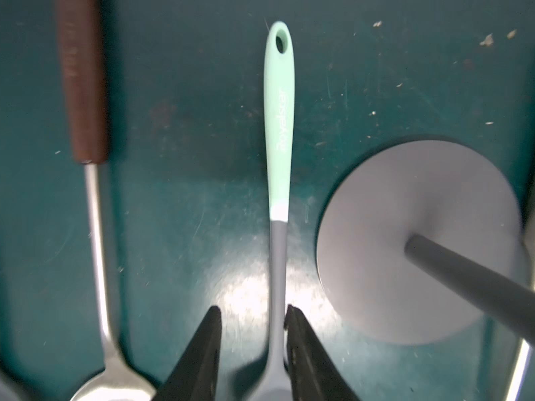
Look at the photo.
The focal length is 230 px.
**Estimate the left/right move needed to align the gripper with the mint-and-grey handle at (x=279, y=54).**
Measured left/right from the fingertips, the mint-and-grey handle at (x=279, y=54) sits 1.5 centimeters to the right.

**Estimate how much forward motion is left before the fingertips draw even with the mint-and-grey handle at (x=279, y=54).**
Along the gripper's pointing direction, the mint-and-grey handle at (x=279, y=54) lies ahead of the fingertips by 9.2 centimeters.

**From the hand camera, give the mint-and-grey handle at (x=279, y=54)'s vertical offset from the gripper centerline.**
The vertical component of the mint-and-grey handle at (x=279, y=54)'s offset from the gripper axis, in the wrist image, is 9.7 centimeters up.

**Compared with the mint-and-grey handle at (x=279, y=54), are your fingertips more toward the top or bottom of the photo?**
The fingertips are nearer the bottom of the photo than the mint-and-grey handle at (x=279, y=54).

